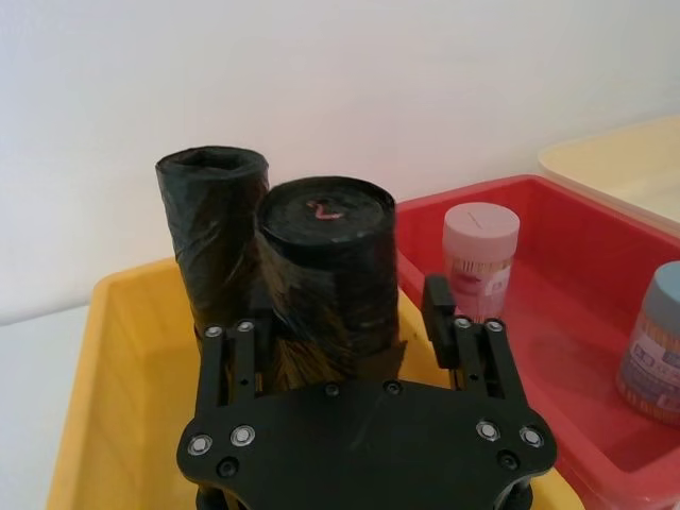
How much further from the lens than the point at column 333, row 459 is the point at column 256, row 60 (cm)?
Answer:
23.4cm
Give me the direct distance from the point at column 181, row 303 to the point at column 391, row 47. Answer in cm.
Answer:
27.8cm
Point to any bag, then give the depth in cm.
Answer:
column 329, row 255, 12.8cm
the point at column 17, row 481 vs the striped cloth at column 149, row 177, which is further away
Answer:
There isn't a striped cloth in this view.
